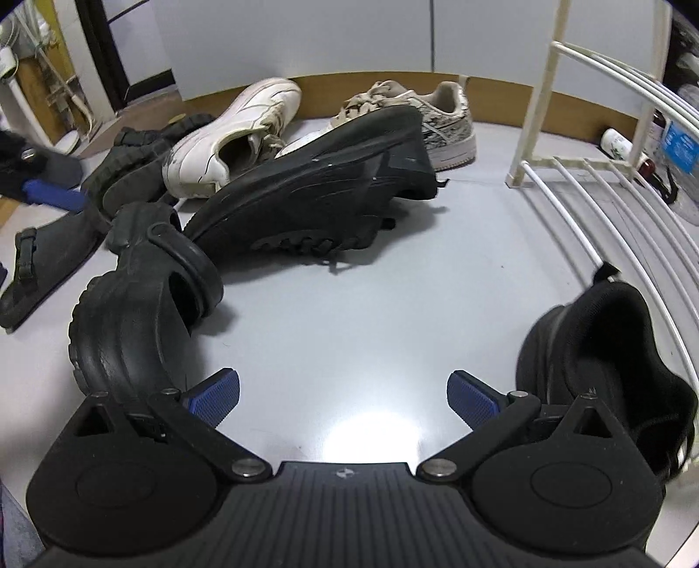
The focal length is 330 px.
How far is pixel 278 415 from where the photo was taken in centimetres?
24.8

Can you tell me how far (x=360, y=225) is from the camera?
0.302m

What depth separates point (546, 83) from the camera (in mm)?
261

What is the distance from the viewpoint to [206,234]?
28.0cm

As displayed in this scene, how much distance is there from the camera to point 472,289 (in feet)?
0.991

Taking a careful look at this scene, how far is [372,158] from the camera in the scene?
282 millimetres

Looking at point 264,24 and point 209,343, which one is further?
point 264,24

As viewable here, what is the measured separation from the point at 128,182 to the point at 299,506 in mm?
483

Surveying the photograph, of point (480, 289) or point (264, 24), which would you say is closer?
point (480, 289)

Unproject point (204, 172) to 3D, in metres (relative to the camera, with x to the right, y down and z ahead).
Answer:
(-0.183, -0.159, 0.367)

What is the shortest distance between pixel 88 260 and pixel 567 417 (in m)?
0.588

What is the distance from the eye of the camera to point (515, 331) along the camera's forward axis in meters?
0.270

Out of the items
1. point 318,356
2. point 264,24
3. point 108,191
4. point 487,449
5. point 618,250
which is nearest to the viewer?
point 487,449

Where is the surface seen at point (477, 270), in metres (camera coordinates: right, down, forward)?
(0.133, -0.027, 0.314)

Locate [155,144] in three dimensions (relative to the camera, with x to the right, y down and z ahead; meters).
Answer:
(-0.293, -0.233, 0.395)

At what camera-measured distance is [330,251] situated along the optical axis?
0.318 metres

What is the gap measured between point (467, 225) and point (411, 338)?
6.38 inches

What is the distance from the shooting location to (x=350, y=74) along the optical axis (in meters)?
0.474

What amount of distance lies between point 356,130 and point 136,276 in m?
0.236

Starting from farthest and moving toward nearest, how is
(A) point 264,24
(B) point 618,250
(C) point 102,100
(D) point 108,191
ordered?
(C) point 102,100
(A) point 264,24
(D) point 108,191
(B) point 618,250

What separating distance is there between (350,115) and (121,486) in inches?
17.03

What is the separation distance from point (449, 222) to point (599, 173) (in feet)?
1.138

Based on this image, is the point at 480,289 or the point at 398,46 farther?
the point at 398,46
